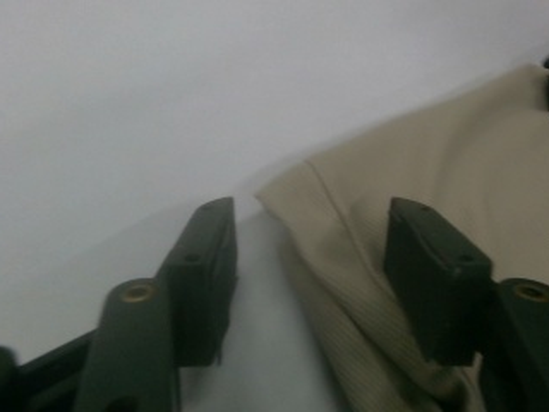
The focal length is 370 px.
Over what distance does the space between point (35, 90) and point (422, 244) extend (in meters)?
0.129

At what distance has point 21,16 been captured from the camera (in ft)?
0.453

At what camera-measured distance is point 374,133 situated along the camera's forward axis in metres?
0.123

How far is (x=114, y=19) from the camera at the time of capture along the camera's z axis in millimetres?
147

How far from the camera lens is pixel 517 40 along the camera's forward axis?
0.204 metres

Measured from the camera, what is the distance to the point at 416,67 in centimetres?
17.3

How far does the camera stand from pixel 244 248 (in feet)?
0.309

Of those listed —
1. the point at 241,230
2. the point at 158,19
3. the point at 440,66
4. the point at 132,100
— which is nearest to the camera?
the point at 241,230

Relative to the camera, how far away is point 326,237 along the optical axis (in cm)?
9.5

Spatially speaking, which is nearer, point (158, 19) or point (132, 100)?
point (132, 100)

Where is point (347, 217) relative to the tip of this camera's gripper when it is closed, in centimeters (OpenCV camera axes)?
(0.9, -0.5, -1.4)

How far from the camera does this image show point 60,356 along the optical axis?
0.062 metres

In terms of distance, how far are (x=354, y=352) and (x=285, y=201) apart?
0.040m

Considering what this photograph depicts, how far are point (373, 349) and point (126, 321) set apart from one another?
5.4 cm

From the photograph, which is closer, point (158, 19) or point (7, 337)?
point (7, 337)

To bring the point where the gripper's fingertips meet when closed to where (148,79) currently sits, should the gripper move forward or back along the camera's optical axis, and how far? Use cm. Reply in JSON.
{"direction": "forward", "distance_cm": 2.3}

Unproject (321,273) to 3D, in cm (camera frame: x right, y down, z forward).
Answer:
(1.1, 1.6, 9.0)

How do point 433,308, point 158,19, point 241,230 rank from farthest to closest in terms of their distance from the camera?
1. point 158,19
2. point 241,230
3. point 433,308

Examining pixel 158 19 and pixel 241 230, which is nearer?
pixel 241 230

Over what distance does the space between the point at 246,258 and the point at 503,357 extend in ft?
0.185

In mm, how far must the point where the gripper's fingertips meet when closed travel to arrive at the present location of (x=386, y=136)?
41

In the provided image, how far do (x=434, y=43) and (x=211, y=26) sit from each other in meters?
0.111

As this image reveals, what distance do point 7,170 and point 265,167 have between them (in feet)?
0.254

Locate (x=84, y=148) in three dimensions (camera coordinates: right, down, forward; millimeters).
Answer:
(-60, -18, 117)

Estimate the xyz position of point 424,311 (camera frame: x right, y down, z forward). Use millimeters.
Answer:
(30, 21, 75)

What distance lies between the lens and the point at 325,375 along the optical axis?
84 millimetres

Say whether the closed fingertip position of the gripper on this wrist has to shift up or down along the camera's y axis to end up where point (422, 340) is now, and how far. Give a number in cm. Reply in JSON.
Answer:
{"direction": "down", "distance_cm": 2.0}
